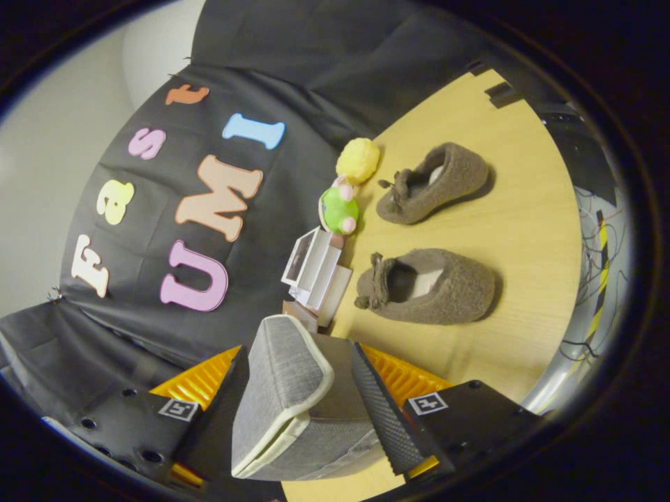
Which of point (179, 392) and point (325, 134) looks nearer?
point (179, 392)

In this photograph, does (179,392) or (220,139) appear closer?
(179,392)

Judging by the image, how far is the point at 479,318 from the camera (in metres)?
0.20

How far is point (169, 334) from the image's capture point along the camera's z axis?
85.1cm

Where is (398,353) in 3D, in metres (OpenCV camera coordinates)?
(0.097, 0.164, 0.289)

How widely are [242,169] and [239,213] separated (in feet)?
0.80

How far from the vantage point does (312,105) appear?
972 mm

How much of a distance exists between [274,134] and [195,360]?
54.08 inches

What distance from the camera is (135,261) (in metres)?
0.80

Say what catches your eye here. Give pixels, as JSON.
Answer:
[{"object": "worktop", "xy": [518, 230]}, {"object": "storage box lid", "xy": [285, 390]}]

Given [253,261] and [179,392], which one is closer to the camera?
[179,392]

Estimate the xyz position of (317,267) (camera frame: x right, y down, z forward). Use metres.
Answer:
(-0.041, 0.044, 0.538)

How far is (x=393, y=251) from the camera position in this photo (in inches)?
16.70

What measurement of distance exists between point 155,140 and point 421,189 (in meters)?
1.32

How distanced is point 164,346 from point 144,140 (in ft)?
4.33

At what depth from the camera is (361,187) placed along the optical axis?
757 millimetres

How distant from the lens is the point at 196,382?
75 mm

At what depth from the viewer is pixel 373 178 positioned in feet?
2.23
